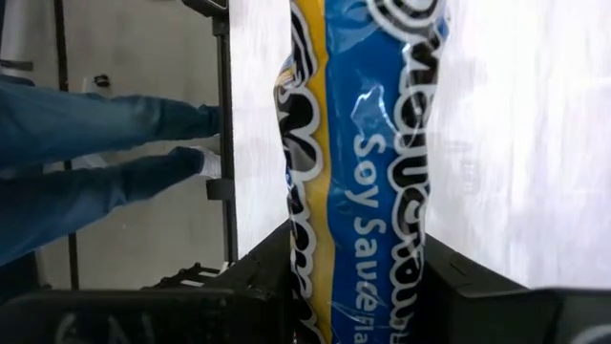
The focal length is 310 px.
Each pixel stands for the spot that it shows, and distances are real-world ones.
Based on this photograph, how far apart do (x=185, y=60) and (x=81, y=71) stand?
70.0cm

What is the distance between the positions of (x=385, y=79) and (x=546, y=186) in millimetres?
259

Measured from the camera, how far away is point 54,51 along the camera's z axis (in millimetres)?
1661

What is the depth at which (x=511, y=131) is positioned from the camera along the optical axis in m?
0.25

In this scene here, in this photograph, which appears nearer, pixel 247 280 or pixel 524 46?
pixel 247 280

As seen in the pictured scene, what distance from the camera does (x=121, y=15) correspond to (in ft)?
4.79

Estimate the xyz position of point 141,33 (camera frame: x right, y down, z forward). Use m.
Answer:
(-0.766, -0.649, 1.419)

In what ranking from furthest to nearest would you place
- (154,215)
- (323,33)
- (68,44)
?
1. (68,44)
2. (154,215)
3. (323,33)

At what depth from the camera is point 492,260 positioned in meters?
0.26

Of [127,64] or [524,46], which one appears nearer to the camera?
[524,46]

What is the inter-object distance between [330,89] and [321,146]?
1.1 centimetres

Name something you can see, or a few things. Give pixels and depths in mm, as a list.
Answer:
- blue packet (358, 162): 59 mm

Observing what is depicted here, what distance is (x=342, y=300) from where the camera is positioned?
0.07m

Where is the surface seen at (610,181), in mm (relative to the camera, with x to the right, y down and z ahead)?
(227, 6, 229)

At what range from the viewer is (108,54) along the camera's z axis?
151.0cm

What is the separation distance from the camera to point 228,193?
0.35 m

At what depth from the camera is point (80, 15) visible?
1565mm
